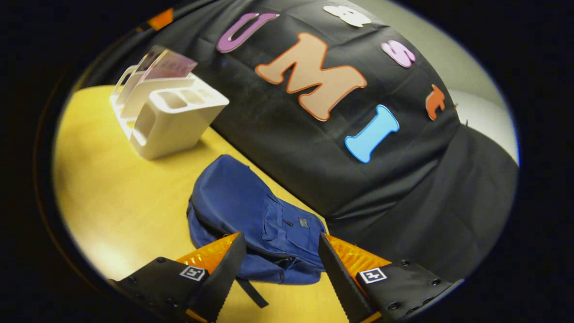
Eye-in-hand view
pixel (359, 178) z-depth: 64.4 centimetres.
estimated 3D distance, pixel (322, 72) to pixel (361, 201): 67.7 centimetres.
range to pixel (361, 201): 68.4 centimetres.
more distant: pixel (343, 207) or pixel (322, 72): Pixel (343, 207).
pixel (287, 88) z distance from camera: 51.1 centimetres.
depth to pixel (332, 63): 46.4 centimetres.
